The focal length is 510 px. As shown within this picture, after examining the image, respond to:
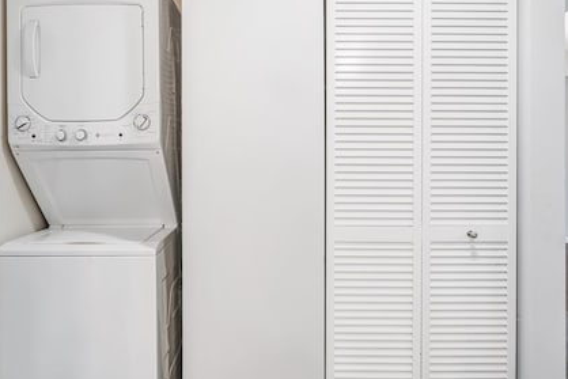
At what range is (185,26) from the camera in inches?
82.7

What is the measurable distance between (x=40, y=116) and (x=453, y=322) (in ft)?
6.62

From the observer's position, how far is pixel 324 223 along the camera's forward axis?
2240 millimetres

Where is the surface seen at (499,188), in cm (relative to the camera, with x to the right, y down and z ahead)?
(93, -1, 228)

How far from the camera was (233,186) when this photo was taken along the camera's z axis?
7.14 feet

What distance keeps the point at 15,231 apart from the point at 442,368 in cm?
202

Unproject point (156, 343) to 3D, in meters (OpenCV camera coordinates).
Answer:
(-0.53, 0.63, 2.14)

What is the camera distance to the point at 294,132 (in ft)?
7.12

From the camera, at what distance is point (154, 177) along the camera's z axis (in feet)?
7.92

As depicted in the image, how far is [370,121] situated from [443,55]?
0.42 metres

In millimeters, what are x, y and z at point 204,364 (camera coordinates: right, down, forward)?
(-339, 740, 2216)

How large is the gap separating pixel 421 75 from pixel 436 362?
4.07ft

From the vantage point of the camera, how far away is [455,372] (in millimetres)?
2324

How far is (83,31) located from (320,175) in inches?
47.5

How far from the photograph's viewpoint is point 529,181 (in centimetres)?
225

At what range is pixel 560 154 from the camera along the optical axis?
2.23 meters

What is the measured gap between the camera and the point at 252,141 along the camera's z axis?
7.10 ft

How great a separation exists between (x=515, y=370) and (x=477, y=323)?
0.88ft
